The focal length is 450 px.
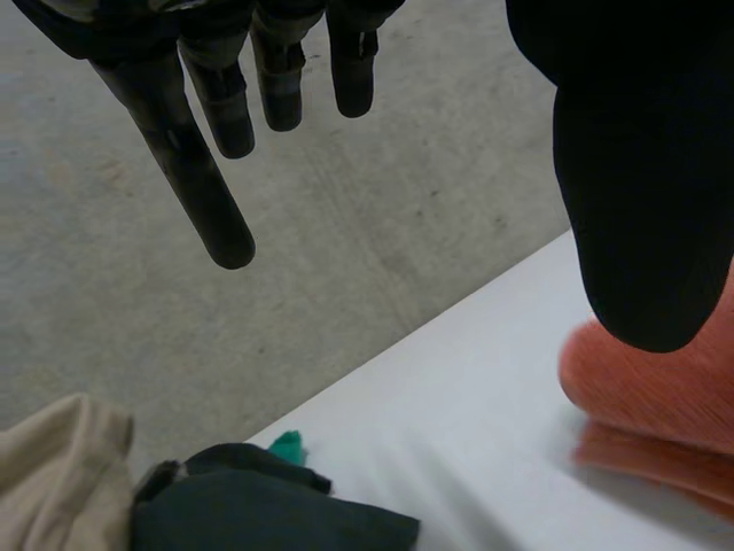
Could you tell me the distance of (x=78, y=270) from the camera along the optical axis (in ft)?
1.935

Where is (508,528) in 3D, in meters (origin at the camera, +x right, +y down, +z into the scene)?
(0.083, 0.148, 0.265)

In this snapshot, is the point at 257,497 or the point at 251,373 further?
the point at 251,373

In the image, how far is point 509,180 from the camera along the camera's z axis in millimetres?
729

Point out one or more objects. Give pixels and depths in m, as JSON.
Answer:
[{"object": "dark garment", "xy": [264, 511], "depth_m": 0.261}]

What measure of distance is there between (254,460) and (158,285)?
33.7 cm

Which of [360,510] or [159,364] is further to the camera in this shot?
[159,364]

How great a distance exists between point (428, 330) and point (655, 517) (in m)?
0.444

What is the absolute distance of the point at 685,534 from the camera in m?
0.211

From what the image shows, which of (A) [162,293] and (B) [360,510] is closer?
(B) [360,510]

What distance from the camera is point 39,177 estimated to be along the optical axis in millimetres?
574

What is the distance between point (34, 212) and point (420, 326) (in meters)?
0.551

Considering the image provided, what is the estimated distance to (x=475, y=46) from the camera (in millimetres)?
703

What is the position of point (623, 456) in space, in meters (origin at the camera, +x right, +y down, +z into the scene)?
(0.147, 0.102, 0.258)

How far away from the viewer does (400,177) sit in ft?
2.250

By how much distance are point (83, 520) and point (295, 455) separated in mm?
255

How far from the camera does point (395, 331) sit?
696 mm

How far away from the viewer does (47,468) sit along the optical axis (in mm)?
244
